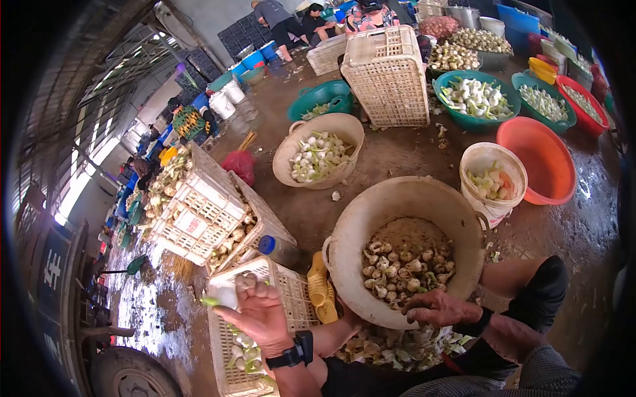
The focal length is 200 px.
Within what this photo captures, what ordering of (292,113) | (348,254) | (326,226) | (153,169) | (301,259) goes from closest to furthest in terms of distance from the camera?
(348,254) → (301,259) → (326,226) → (292,113) → (153,169)

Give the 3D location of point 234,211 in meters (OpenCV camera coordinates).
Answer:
(-0.344, 0.026, 0.730)

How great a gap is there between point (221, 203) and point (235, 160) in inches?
23.37

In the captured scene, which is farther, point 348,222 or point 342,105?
point 342,105

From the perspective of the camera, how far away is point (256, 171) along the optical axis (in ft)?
4.818

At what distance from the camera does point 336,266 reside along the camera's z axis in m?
0.675

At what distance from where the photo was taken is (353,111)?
1.479 metres

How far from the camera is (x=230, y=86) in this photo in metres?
2.812

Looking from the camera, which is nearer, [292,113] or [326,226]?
[326,226]

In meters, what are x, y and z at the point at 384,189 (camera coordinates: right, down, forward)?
(0.235, -0.061, 0.763)

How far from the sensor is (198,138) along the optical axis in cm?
210.9

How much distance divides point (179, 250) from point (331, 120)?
3.506ft

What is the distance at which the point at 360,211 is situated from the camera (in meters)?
0.779

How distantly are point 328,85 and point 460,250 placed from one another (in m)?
1.524

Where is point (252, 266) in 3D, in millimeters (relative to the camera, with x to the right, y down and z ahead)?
(-258, 224, 685)

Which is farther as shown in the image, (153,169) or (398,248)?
(153,169)

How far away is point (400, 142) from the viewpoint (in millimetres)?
1037

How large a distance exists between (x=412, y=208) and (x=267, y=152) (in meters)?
1.270

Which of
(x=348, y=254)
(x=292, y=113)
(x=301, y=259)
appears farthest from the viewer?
(x=292, y=113)

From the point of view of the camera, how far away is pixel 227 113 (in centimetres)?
276.7

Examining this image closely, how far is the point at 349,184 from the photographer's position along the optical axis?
103.4cm

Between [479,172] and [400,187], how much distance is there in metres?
0.370

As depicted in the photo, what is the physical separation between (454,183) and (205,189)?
102.0 centimetres
